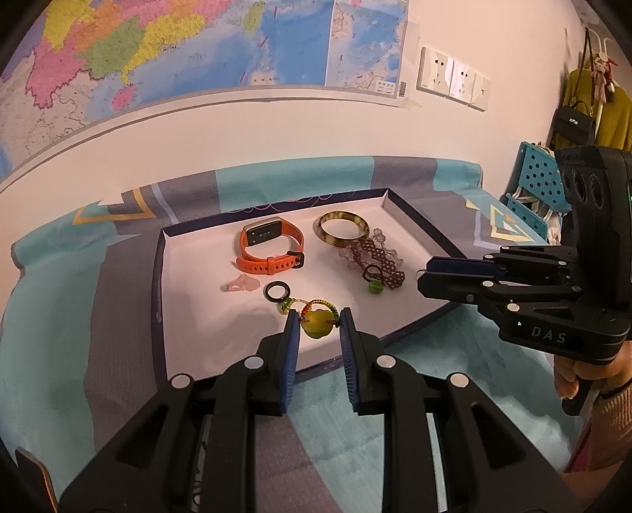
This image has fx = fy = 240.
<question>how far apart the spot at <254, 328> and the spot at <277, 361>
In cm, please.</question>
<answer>Somewhere around 11cm.</answer>
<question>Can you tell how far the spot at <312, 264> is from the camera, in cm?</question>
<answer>Estimated at 24cm.</answer>
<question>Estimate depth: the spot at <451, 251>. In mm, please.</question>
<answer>Around 245mm.</answer>
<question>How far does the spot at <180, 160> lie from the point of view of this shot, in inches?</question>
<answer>The depth is 11in.</answer>
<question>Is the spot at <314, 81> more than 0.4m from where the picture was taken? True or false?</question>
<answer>false</answer>
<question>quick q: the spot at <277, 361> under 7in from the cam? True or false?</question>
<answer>true</answer>
